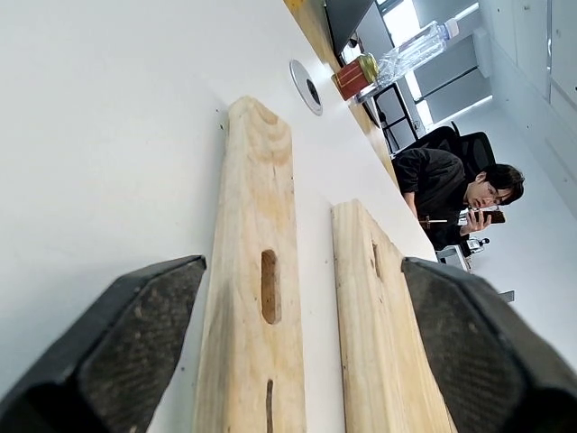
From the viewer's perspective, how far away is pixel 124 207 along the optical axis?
0.10m

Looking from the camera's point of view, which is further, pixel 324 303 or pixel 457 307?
pixel 324 303

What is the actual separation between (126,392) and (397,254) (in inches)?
10.11

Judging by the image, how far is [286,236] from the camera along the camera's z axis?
0.472 ft

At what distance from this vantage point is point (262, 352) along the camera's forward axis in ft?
0.34

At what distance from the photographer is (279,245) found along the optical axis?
0.448 ft

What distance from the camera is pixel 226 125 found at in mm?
169

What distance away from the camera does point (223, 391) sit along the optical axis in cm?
9.0

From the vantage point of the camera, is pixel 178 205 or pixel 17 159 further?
pixel 178 205

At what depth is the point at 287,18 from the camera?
34.1 centimetres

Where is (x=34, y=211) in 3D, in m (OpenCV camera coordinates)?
(-0.077, -0.007, 0.080)

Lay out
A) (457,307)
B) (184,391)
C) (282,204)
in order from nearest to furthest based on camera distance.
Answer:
(457,307)
(184,391)
(282,204)

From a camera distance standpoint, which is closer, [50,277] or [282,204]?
[50,277]

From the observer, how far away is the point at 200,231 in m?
0.13

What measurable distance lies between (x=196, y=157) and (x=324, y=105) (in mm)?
267

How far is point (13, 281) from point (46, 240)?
1.4 cm

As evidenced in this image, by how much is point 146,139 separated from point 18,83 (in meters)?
0.04

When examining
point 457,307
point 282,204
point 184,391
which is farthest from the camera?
point 282,204

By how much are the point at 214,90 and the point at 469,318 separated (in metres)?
0.18

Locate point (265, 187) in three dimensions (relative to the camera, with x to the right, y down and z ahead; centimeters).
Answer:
(-1.6, -2.6, 14.3)

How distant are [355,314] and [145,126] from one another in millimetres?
166

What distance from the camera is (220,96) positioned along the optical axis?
173 millimetres

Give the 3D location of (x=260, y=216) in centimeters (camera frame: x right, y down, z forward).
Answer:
(-1.7, -1.0, 13.0)
